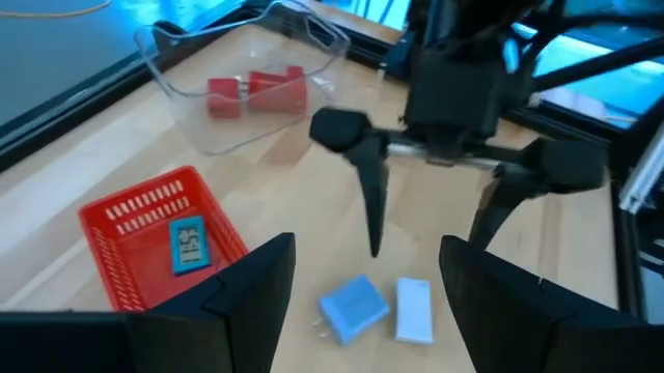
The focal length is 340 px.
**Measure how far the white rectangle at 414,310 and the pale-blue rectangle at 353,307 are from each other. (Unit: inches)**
2.6

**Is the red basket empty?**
No, there is a teal object inside the red basket.

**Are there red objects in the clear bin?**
Yes, there are red objects in the clear bin.

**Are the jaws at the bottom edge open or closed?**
Open

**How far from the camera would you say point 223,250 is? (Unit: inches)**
13.7

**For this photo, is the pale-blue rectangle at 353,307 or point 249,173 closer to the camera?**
pale-blue rectangle at 353,307

